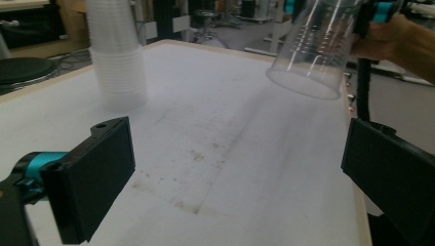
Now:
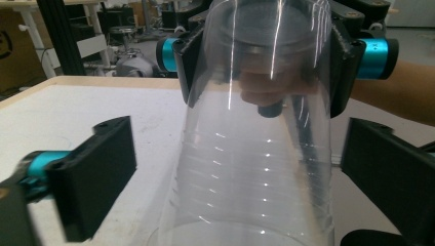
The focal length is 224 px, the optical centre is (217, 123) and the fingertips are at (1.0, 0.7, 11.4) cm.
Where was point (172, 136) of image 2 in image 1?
[254, 86]
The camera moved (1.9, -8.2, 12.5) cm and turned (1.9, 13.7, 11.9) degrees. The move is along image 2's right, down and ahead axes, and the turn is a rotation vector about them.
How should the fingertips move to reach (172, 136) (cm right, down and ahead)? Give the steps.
Match in image 1: (254, 86)
Lens distortion: small
Corrected for the turn = (254, 86) rotated by (-1.9, -13.7, -11.9) degrees = (193, 93)
Disparity in y = 93 - 136 = -43 px
Pixels from centre = 93 - 123 = -30 px
Depth = (focal length * move down - pixels from centre * move ahead) / disparity = (224 * (-8.2) - (-30) * 12.5) / (-43) = (-1836.8 - (-375)) / (-43) = -1461.8 / (-43) = 34.0 cm
Right of the camera = (x - centre x) * depth / focal length = (172 - 217) * 34.0 / 224 = -6.8 cm
Down from the camera = (y - centre y) * depth / focal length = (136 - 123) * 34.0 / 224 = 2.0 cm
Offset = (right, down, depth) - fingertips = (-6.8, 2.0, 34.0) - (1.0, 0.7, 11.4) = (-7.8, 1.3, 22.6) cm
Between the fingers? no
